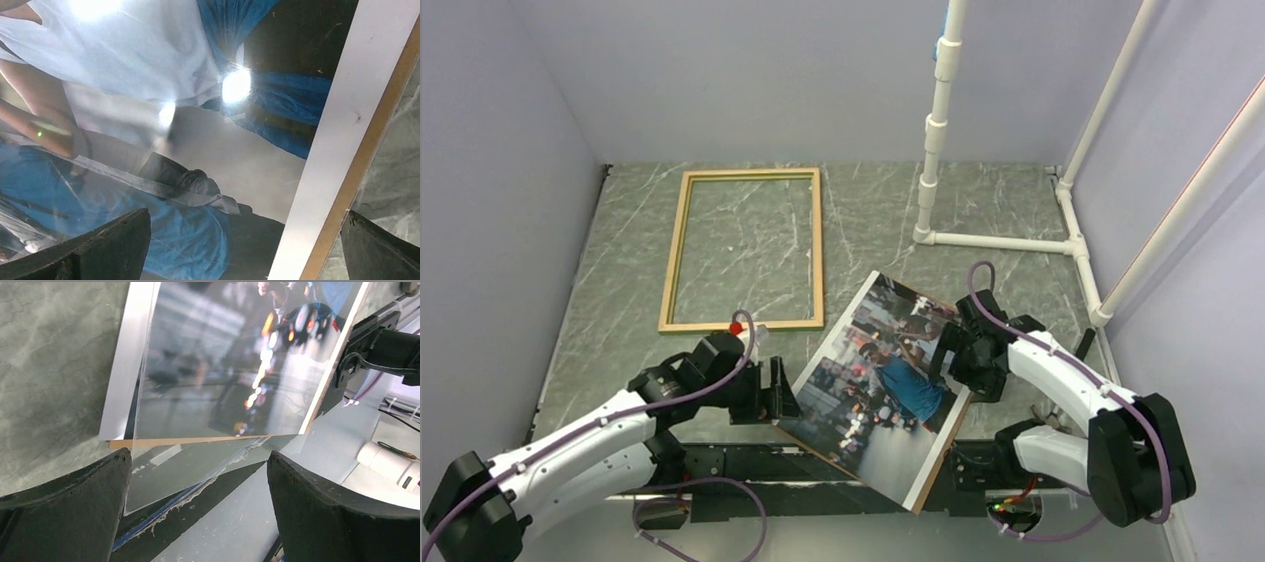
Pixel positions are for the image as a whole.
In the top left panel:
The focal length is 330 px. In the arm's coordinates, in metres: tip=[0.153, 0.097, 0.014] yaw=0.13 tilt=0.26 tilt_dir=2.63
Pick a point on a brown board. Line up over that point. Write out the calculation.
Brown board: at (362, 154)
Spot straight below the gripper: (246, 206)
Offset right in the picture ≈ 0.045 m
Offset up in the picture ≈ 0.034 m
Picture right, in the arm's axes = (cos(yaw), sin(yaw)) = (cos(0.13), sin(0.13)) = (0.992, 0.130)
Picture up, in the arm's axes = (-sin(yaw), cos(yaw)) = (-0.130, 0.992)
Move = offset right · picture right + offset up · picture up = 0.045 · (0.992, 0.130) + 0.034 · (-0.130, 0.992) = (0.040, 0.040) m
Target = tip + move = (0.153, 0.097) + (0.040, 0.040) = (0.193, 0.137) m
Distance to move = √(0.040² + 0.040²) = 0.057 m
Lined up before the move (within 0.02 m)? 0.057 ≥ 0.02, so no
